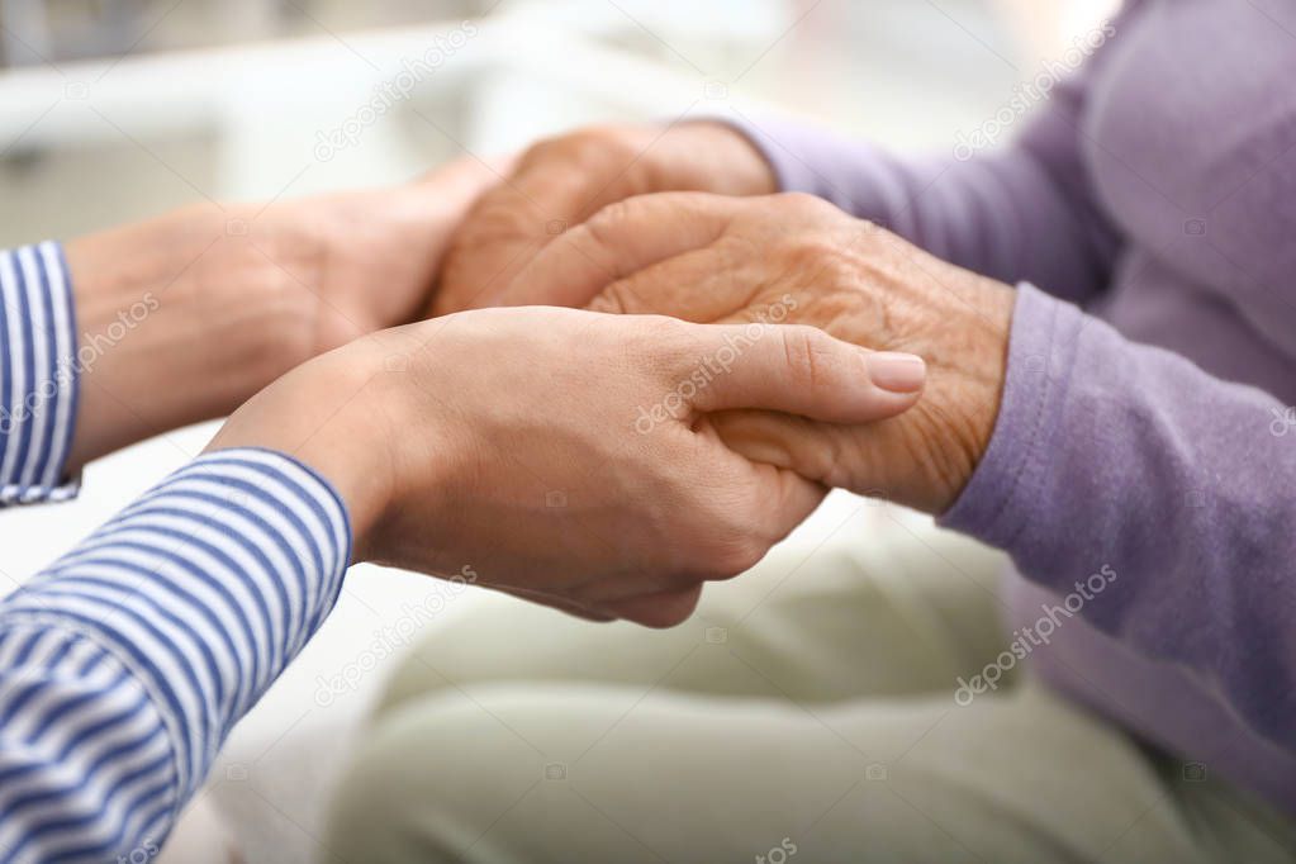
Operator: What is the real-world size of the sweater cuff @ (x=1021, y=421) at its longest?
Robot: roughly 85 millimetres
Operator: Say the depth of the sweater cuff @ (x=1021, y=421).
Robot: roughly 619 millimetres
